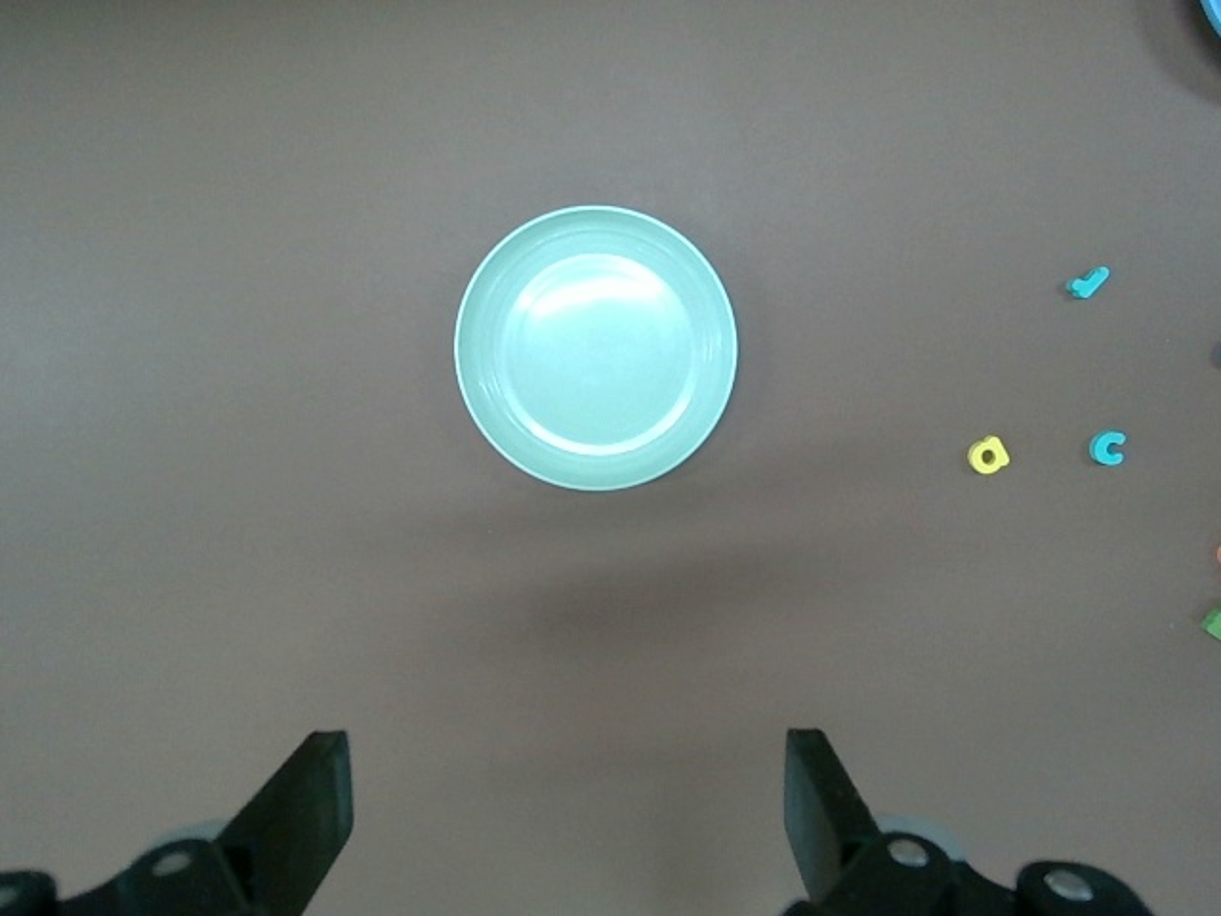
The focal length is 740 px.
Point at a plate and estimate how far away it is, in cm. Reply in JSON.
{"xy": [596, 338], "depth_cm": 53.2}
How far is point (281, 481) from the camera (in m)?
0.56
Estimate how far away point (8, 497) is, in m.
0.57
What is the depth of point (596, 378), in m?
0.54
